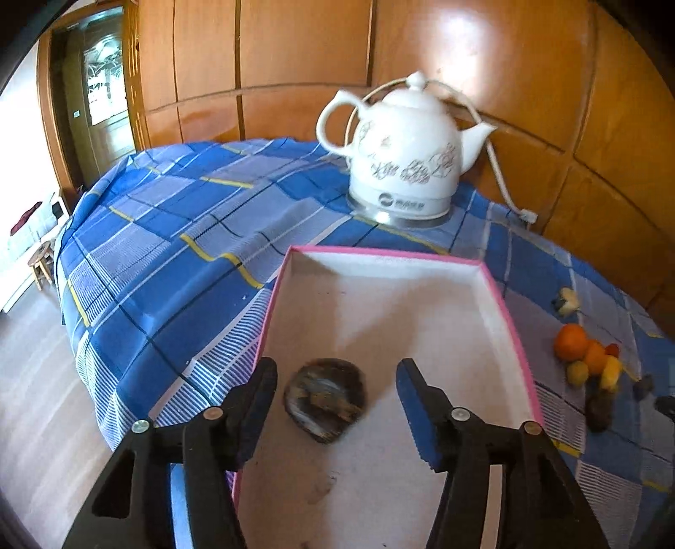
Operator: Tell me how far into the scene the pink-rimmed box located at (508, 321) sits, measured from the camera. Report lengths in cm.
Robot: 17.7 cm
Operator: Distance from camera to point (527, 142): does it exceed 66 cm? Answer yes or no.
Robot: no
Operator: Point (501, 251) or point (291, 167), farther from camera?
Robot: point (291, 167)
